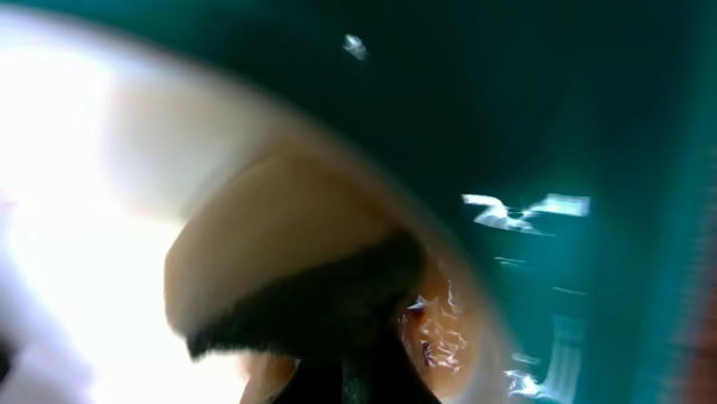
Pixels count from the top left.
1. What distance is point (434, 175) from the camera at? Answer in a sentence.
I'd say 9.5cm.
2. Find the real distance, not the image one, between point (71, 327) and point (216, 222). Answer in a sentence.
It comes to 8.6cm.
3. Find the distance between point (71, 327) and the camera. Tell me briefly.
Around 13.5cm.
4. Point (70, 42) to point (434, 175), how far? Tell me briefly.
9.5cm or so.
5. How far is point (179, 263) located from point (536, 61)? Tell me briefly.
Around 11.0cm, point to point.
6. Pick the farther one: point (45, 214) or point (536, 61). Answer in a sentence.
Point (45, 214), it's more distant.
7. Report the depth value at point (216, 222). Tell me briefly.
10.2cm.
